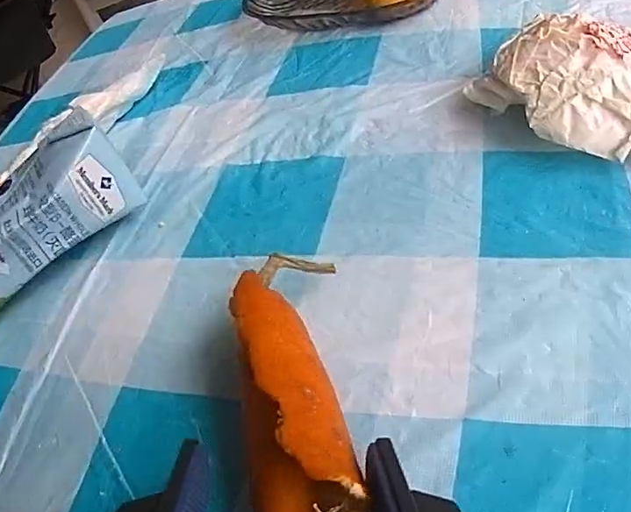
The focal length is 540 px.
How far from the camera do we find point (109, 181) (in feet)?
0.69

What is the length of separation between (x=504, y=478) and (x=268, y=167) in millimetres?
157

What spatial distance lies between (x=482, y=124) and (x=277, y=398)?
149 mm

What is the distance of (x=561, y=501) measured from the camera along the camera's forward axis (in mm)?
107

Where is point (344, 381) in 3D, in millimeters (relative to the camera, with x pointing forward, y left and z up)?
(147, -8, -35)

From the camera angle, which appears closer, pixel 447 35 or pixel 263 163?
pixel 263 163

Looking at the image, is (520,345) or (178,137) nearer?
(520,345)

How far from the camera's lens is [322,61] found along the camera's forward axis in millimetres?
283

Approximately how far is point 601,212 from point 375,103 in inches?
4.54

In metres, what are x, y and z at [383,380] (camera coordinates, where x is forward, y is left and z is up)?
(0.144, -0.019, -0.034)

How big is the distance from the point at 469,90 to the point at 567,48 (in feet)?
0.15

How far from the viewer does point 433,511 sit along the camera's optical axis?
85mm

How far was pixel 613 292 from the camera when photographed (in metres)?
0.14

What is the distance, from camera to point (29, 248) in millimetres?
198

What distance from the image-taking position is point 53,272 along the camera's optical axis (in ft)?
0.72

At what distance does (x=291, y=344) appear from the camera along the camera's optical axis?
0.13 m

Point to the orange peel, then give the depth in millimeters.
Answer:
[297, 439], 107 millimeters

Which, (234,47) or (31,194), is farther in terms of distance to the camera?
(234,47)
